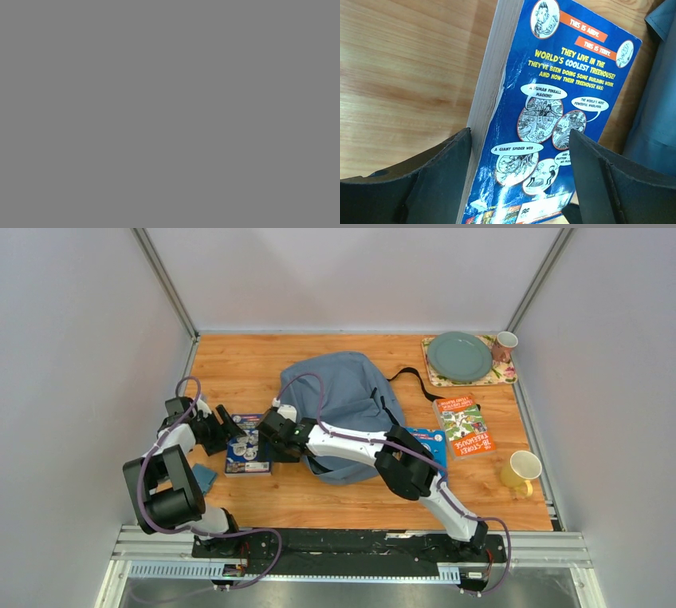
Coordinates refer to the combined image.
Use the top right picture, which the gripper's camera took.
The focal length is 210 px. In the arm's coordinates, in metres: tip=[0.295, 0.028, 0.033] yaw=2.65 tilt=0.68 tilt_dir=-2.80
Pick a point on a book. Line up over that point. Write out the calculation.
Book: at (540, 111)
Spot straight below the gripper: (520, 132)
Error right in the image ~ 0.017 m
Error up in the image ~ 0.013 m
Image right, in the arm's axes = (cos(yaw), sin(yaw)) = (cos(2.65), sin(2.65)) = (-0.882, 0.472)
Image up, in the arm's axes = (-sin(yaw), cos(yaw)) = (-0.472, -0.882)
Move = error right * image right + error up * image up = 0.017 * (-0.882, 0.472) + 0.013 * (-0.472, -0.882) = (-0.021, -0.003) m
New position = tip + move = (0.295, 0.028) + (-0.021, -0.003) = (0.274, 0.025) m
Distance to move = sqrt((-0.021)**2 + (-0.003)**2) = 0.021 m
Lined up before the move (within 0.02 m)? 0.021 >= 0.02, so no
